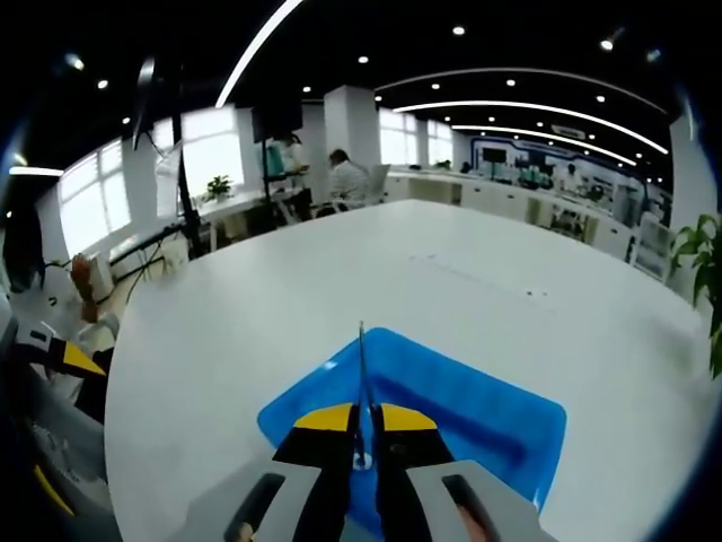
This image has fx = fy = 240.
Check whether the distance from the camera to the point at <402, 182> exceeds 140 centimeters.
=> Yep
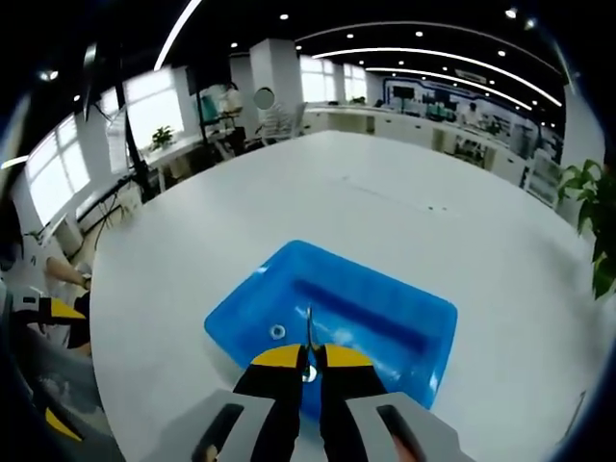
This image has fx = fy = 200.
Check whether the distance from the camera to the point at <142, 272> exceeds 17 centimeters.
=> Yep
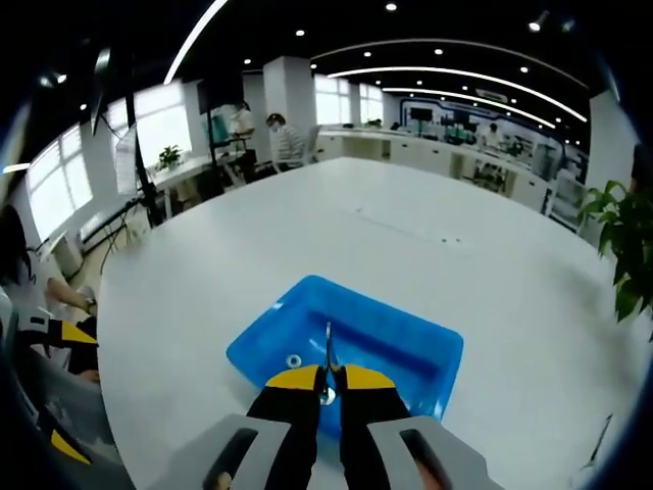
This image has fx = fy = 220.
Check whether the distance from the camera to the point at <229, 315> exceeds 10 centimeters.
=> Yep
